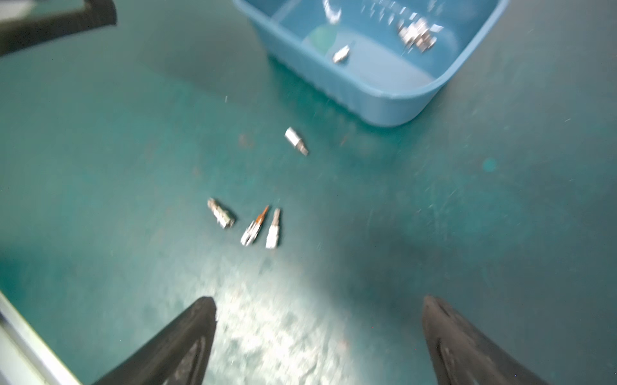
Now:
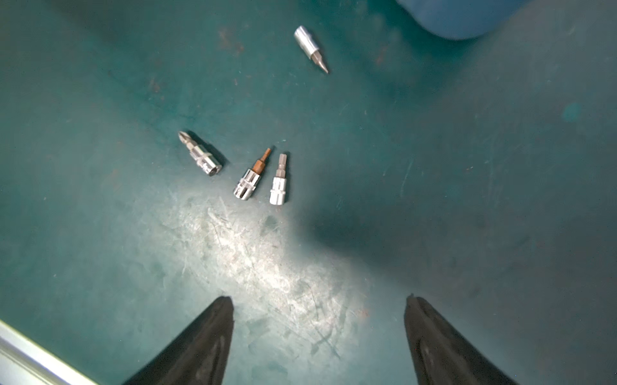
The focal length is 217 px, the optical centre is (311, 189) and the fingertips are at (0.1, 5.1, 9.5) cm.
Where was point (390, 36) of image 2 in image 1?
[349, 127]
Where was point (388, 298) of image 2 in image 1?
[365, 328]
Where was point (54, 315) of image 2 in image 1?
[96, 348]
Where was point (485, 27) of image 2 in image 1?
[409, 116]
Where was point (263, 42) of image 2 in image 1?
[266, 139]
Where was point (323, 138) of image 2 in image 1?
[306, 197]
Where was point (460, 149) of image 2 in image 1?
[408, 198]
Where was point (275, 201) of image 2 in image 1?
[270, 245]
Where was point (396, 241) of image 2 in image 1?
[366, 274]
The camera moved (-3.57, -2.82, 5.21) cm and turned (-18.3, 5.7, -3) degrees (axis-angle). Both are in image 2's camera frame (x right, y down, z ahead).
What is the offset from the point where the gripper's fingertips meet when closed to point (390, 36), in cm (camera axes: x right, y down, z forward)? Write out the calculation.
Same point in image 1: (349, 127)
Lens distortion: small
Corrected for the turn = (349, 127) rotated by (18.3, -5.7, 3) degrees = (337, 45)
Parallax in x = 337 - 390 = -53 px
Pixels from centre = 337 - 311 = 26 px
Depth = (focal length · move right - pixels from centre · move ahead) / parallax = (217 · (-3.57) - 26 · 5.21) / (-53) = (-774.69 - 135.46) / (-53) = -910.15 / (-53) = 17.2 cm
Right of the camera ≈ 6.3 cm
Down from the camera ≈ -11.4 cm
Offset = (right, down, depth) - fingertips = (6.3, -11.4, 17.2) - (0.1, 5.1, 9.5) = (6.2, -16.5, 7.7) cm
If I closed now, would that point be between the fingertips? no
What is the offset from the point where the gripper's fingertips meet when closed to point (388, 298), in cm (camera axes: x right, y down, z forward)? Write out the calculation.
Same point in image 1: (365, 328)
Lens distortion: small
Corrected for the turn = (365, 328) rotated by (18.3, -5.7, 3) degrees = (332, 245)
Parallax in x = 332 - 388 = -56 px
Pixels from centre = 332 - 311 = 21 px
Depth = (focal length · move right - pixels from centre · move ahead) / parallax = (217 · (-3.57) - 21 · 5.21) / (-56) = (-774.69 - 109.41) / (-56) = -884.1 / (-56) = 15.8 cm
Right of the camera ≈ 5.6 cm
Down from the camera ≈ 7.4 cm
Offset = (right, down, depth) - fingertips = (5.6, 7.4, 15.8) - (0.1, 5.1, 9.5) = (5.5, 2.3, 6.3) cm
If I closed now, would that point be between the fingertips? no
